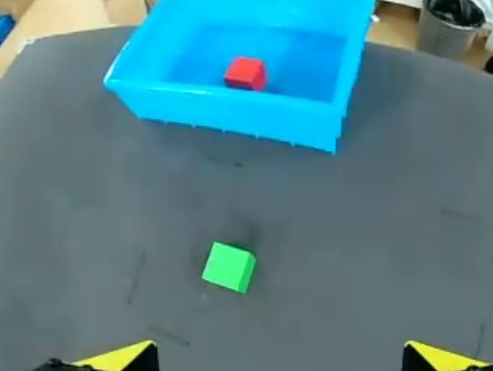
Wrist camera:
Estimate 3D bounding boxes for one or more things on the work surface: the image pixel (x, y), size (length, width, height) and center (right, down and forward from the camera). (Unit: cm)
- green cube: [228, 266]; [3.3, 3.0, 2.8]; [-1.2, 6.4, 25.4] cm

